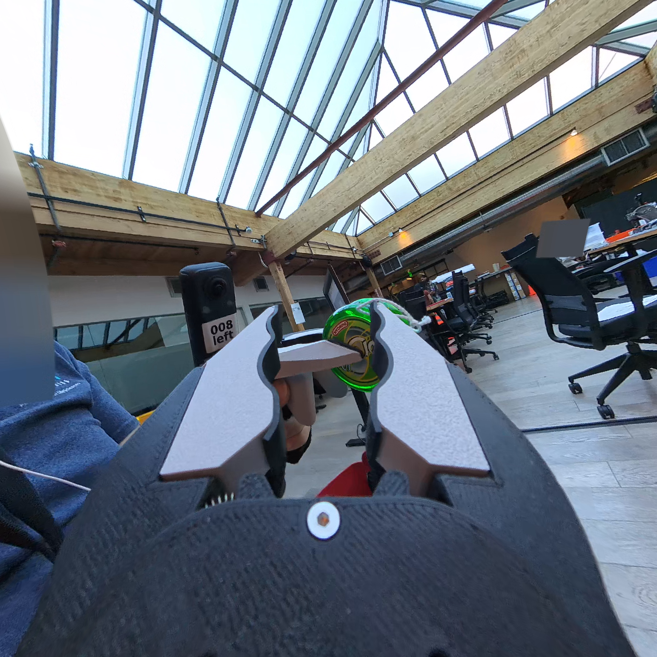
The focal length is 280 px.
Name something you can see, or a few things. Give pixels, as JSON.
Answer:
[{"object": "string", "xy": [411, 320]}]

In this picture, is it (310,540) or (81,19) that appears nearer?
(310,540)

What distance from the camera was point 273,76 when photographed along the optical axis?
4.576 m

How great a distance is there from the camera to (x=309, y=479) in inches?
75.90

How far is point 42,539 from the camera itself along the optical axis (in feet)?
0.574

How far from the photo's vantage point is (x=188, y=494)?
0.058m

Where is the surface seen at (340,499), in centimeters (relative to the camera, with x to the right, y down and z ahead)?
(0.2, 3.3, 5.3)

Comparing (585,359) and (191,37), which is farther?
(191,37)

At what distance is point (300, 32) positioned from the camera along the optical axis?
444.3cm

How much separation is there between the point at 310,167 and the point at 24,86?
11.675 feet

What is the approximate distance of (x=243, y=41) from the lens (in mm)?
3982

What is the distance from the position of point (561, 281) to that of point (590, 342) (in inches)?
13.69

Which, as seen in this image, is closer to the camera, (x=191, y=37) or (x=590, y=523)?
(x=590, y=523)

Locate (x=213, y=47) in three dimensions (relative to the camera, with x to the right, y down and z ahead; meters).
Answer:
(-1.584, -3.867, 3.792)

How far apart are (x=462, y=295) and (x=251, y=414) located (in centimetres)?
363.9

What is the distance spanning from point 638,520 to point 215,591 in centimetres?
136.5

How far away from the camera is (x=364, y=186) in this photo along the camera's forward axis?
14.715ft

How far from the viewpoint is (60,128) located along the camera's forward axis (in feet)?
10.753
